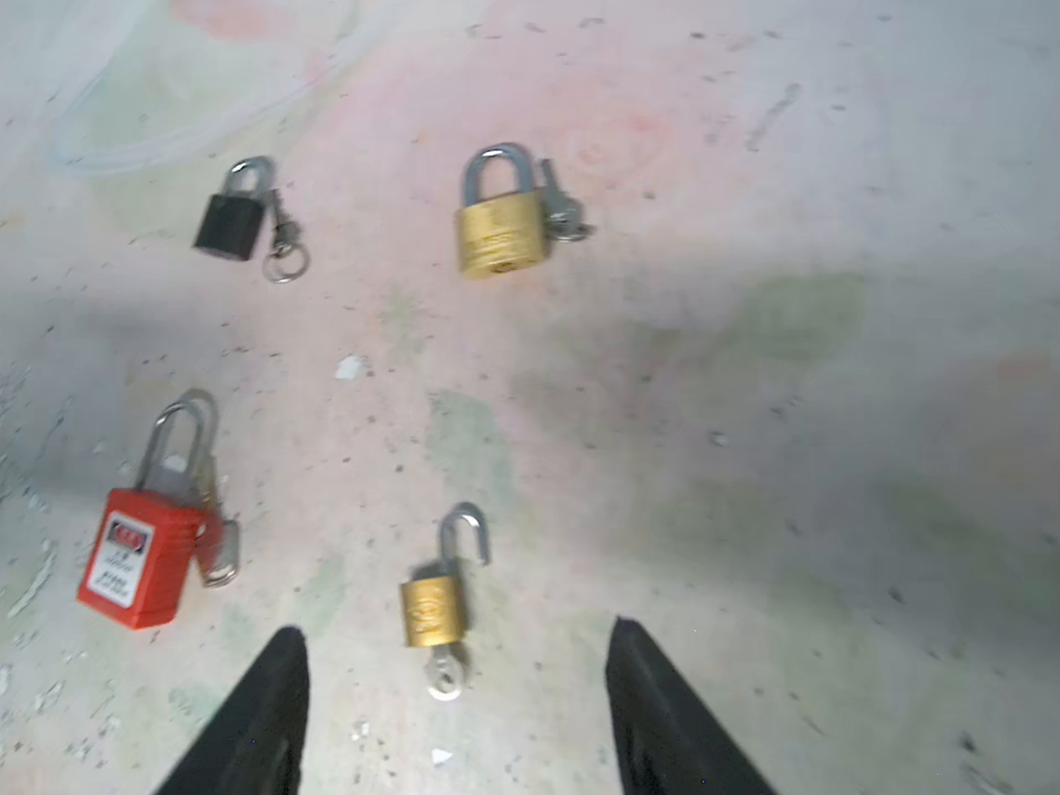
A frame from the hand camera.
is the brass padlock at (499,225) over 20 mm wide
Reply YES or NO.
YES
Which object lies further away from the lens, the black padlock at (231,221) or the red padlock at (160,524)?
The black padlock
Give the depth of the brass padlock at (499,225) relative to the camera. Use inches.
8.9 in
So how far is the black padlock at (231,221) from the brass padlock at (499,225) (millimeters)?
139 mm
